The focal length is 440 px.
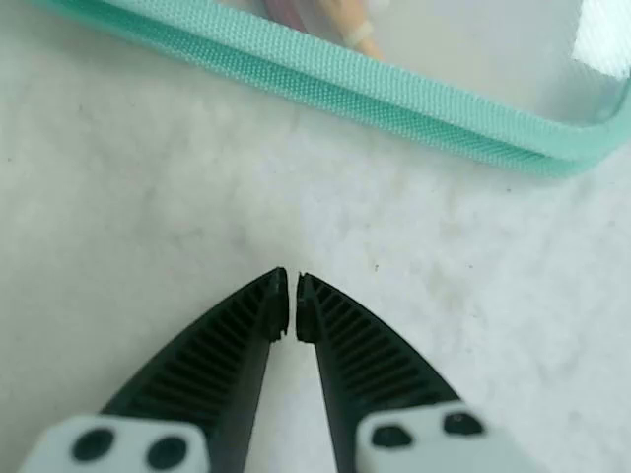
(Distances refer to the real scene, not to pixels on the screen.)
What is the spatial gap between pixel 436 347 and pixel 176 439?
118 millimetres

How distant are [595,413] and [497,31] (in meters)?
0.157

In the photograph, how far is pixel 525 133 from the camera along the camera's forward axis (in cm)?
16.1

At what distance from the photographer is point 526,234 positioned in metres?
0.176

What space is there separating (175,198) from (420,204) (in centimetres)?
9.2

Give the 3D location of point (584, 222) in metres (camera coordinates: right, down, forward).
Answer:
(0.104, -0.006, 0.179)

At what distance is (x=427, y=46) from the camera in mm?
180

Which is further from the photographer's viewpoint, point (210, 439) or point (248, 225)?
point (248, 225)

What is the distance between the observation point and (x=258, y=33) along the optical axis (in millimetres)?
151

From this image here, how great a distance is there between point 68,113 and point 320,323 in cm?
12.6

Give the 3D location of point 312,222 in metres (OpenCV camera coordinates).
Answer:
(-0.005, -0.005, 0.167)

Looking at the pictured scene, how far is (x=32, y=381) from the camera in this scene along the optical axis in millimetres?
155

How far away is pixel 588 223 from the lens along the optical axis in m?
0.179

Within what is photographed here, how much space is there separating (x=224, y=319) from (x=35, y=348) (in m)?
0.089

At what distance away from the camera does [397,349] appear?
4.00 inches

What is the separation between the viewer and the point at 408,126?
16.7 cm

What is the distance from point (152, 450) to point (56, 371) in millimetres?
109

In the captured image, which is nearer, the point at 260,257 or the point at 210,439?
the point at 210,439

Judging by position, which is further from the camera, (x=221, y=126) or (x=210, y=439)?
(x=221, y=126)

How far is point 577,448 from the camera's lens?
0.562ft

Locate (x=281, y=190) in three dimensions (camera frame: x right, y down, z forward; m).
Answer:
(-0.016, -0.017, 0.167)
